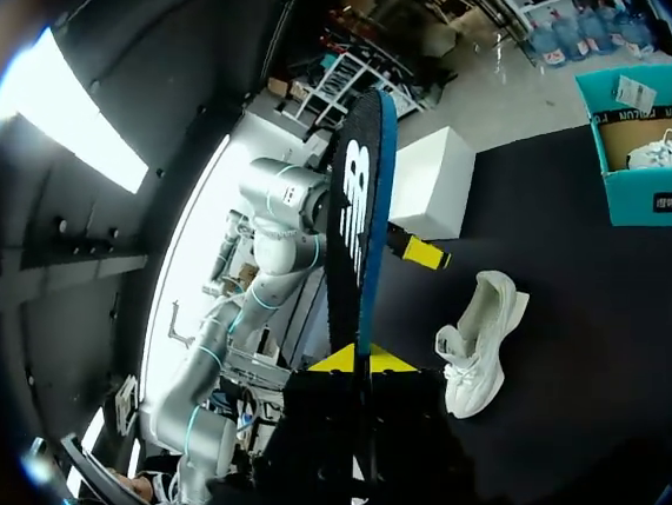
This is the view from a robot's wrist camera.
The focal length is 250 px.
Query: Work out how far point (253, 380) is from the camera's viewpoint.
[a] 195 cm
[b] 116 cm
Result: a
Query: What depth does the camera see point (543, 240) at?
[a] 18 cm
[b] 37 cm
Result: b
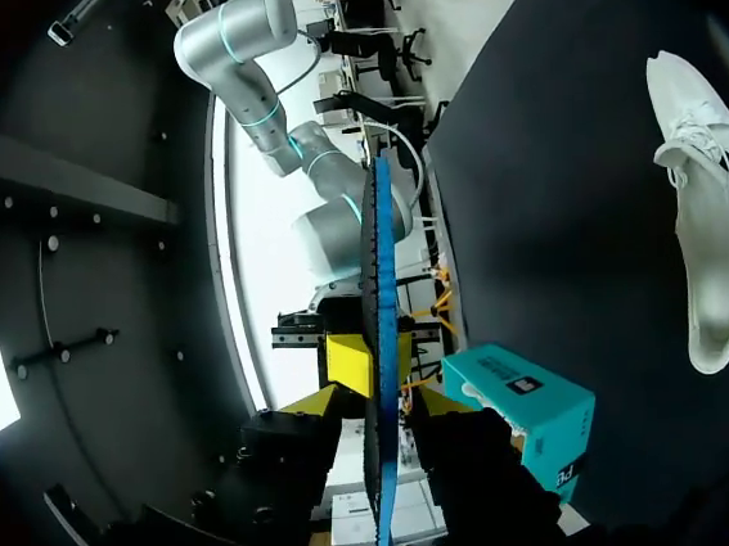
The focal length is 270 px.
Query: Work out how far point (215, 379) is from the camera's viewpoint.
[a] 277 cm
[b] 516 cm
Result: a
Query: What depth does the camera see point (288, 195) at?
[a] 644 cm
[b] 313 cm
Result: b
